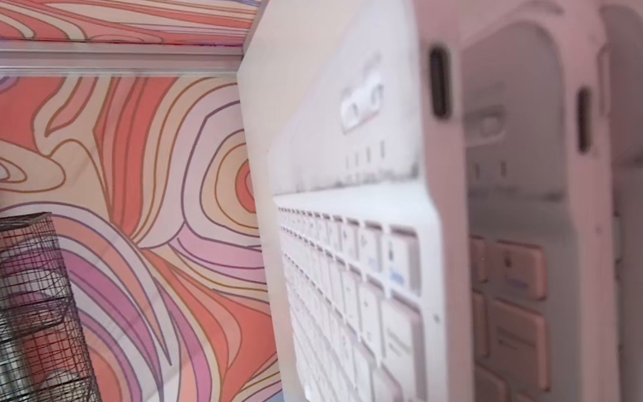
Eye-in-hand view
[request] Which one is deeper in the image, the point at (121, 388) or the point at (412, 276)? Use a full sentence.
[reply] Of the point at (412, 276) and the point at (121, 388), the more remote from the camera is the point at (121, 388).
[request] Measure how far the point at (52, 258) and the point at (169, 228) are from each other. Use a full sentence.
[reply] A string stretched from the point at (52, 258) to the point at (169, 228) would measure 15.2 centimetres.
[request] What distance separates the point at (163, 339) from the point at (239, 274)? Use a full sentence.
[reply] distance from the point at (163, 339) to the point at (239, 274) is roughly 15.3 centimetres
[request] From this vantage point, how far off is the point at (169, 228)? Use a full sentence.
[reply] The point at (169, 228) sits 71.0 centimetres from the camera.
[request] Quick one: depth of the point at (30, 155)? Use a full sentence.
[reply] Measured from the camera, the point at (30, 155) is 66.5 centimetres away.
[request] Estimate the distance from the camera to the point at (239, 274). Use a full sentence.
[reply] In this image, the depth of the point at (239, 274) is roughly 73.9 centimetres.
[request] The point at (163, 339) — depth? Use a full sentence.
[reply] From where the picture was taken, the point at (163, 339) is about 71.8 centimetres away.
[request] Give me the range from the camera to the point at (52, 258). Use a full sentence.
[reply] From the viewpoint of this photo, the point at (52, 258) is 66.4 centimetres away.
